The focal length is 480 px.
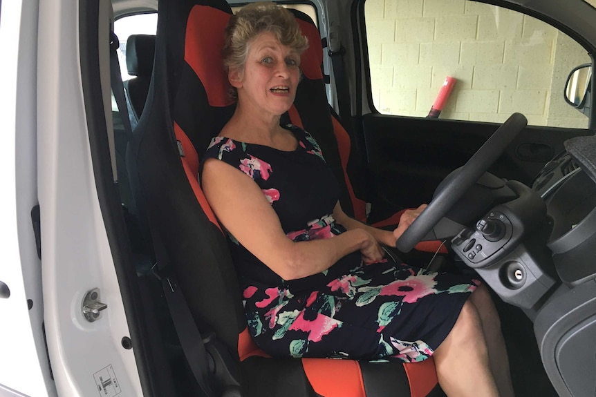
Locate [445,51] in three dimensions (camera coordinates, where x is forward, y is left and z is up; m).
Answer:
(3.00, -0.92, 0.91)

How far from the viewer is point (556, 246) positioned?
0.88 metres

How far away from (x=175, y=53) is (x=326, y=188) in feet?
1.85

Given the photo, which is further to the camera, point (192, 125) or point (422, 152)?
point (422, 152)

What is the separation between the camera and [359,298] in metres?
1.26

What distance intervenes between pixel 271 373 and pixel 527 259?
0.65 m

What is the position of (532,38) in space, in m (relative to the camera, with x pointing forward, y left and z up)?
(2.48, -1.21, 0.82)

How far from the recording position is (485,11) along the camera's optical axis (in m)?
2.67

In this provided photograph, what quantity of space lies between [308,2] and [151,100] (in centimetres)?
135

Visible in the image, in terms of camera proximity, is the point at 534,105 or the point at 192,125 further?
the point at 534,105

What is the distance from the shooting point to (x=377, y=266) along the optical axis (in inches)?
56.5

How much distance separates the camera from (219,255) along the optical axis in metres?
1.17

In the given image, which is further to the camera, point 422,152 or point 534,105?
point 534,105

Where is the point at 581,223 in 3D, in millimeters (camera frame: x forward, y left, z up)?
(845, -496, -44)

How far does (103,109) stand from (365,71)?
1660 millimetres

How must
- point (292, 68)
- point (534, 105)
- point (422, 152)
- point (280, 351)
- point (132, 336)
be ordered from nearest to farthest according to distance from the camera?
1. point (132, 336)
2. point (280, 351)
3. point (292, 68)
4. point (422, 152)
5. point (534, 105)

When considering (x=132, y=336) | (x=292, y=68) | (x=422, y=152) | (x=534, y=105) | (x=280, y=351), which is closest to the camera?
(x=132, y=336)

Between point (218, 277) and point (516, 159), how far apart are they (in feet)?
4.25

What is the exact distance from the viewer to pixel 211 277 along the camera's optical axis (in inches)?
46.1

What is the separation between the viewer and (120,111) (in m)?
1.10

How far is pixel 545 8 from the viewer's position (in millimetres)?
1639

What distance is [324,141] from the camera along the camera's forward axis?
5.97 ft

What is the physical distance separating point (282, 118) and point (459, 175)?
0.90 meters
